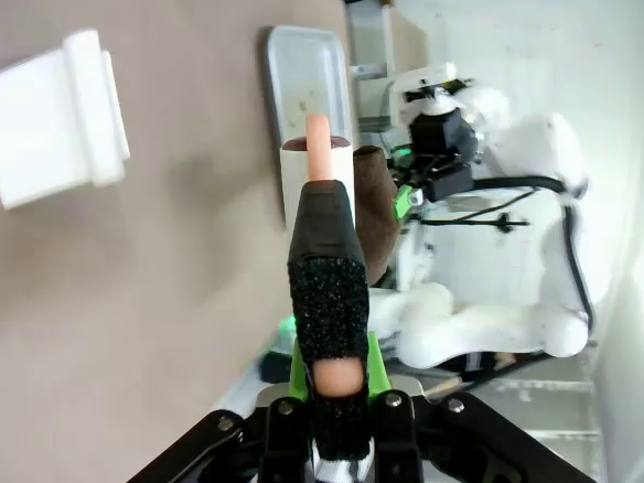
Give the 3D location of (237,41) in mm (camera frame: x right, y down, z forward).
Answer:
(-120, -287, 514)

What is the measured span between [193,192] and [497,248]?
3837mm

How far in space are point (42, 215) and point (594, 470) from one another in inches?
149.96

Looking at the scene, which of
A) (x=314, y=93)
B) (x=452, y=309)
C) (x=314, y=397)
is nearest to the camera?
(x=314, y=397)

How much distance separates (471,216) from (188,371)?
2.388 metres

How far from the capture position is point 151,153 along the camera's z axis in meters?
0.392

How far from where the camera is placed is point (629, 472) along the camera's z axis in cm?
199.5

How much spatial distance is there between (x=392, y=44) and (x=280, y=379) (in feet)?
5.400

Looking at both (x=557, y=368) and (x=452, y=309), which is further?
(x=557, y=368)

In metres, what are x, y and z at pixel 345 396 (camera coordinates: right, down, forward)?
(0.007, 0.044, 0.106)

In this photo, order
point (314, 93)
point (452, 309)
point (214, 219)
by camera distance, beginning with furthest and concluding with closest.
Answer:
point (452, 309) → point (314, 93) → point (214, 219)

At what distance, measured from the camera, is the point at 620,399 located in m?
2.611

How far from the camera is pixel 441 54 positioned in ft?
10.924

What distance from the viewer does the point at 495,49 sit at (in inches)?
122.46

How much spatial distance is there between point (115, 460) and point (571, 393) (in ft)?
13.572

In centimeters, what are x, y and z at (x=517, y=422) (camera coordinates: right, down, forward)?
(177.1, 161.9, 303.4)

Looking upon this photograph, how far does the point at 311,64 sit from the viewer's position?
733 millimetres

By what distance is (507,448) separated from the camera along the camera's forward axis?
0.270ft

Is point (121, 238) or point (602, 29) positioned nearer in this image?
point (121, 238)

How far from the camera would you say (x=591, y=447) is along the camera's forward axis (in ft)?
8.506

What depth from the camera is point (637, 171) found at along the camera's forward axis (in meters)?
2.896

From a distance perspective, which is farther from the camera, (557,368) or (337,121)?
(557,368)

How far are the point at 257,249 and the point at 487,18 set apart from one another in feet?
11.654
